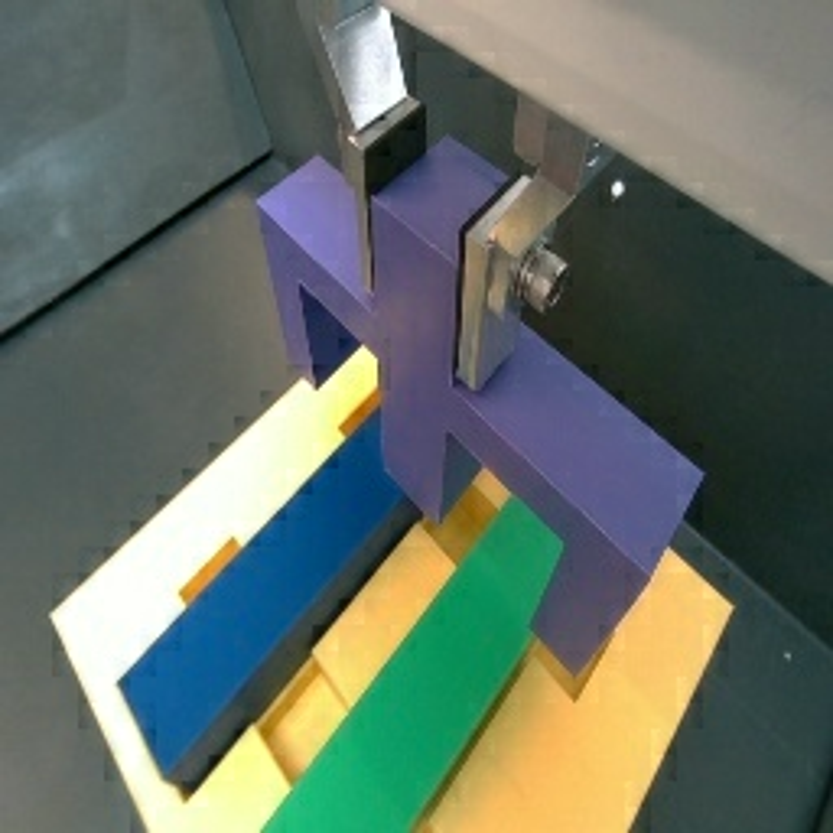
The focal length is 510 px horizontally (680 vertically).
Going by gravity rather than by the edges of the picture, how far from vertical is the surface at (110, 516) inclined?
Roughly 90°.
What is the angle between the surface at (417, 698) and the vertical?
Roughly 88°.
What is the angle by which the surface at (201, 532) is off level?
Roughly 1°.
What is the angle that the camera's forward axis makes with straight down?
Roughly 36°.
